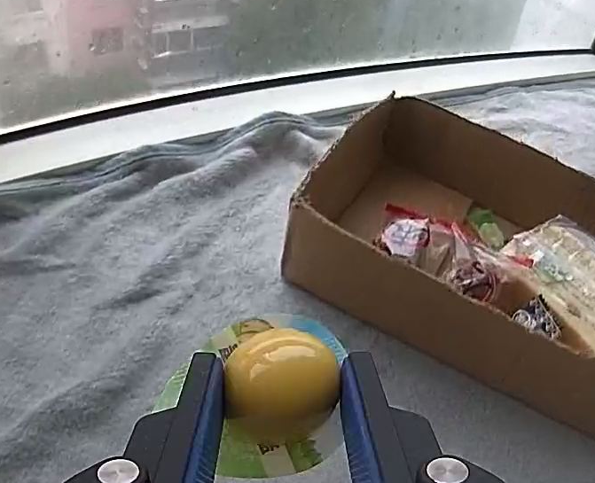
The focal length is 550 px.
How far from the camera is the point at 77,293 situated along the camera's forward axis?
29.8 cm

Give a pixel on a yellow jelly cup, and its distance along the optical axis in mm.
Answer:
[280, 382], 111 mm

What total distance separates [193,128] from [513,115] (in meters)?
0.336

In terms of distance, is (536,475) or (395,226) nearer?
(536,475)

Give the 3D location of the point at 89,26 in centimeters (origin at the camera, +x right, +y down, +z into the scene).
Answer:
(-14.4, -15.0, 33.9)

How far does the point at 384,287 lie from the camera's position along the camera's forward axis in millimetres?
284

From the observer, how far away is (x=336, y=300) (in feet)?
1.034

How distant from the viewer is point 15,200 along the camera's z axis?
333 mm

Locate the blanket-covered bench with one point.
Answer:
(45,331)

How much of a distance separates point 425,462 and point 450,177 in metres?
0.350

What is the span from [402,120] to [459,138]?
0.151 feet

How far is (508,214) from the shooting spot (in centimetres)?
39.9

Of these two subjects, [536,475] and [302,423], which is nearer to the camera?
[302,423]

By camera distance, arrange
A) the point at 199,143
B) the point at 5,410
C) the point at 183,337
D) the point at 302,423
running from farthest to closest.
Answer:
the point at 199,143, the point at 183,337, the point at 5,410, the point at 302,423

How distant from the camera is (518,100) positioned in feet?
1.842

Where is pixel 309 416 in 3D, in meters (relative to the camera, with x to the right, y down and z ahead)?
(0.003, 0.038, 0.113)

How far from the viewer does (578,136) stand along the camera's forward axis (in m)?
0.530

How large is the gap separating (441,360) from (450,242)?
69 millimetres

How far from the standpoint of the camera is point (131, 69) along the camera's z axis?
38.0cm
